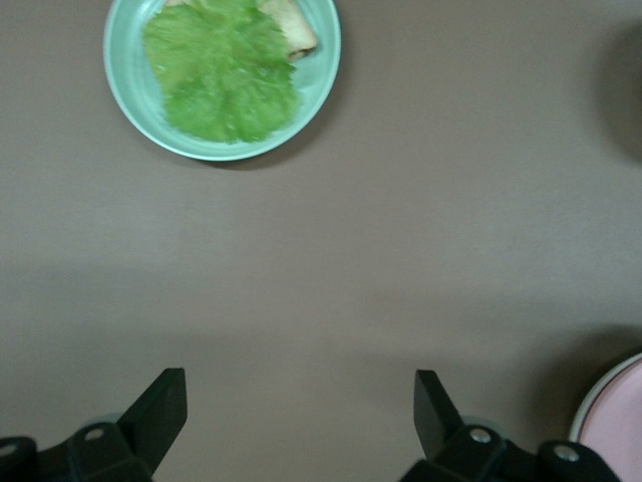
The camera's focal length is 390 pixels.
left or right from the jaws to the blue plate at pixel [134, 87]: left
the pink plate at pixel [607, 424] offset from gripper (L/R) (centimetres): right 22
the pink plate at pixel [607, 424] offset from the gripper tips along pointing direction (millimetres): 116
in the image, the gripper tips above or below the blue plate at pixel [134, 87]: below
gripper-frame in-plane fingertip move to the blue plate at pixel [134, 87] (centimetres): left 15, up 18
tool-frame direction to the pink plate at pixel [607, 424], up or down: down
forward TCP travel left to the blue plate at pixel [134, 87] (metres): 0.18
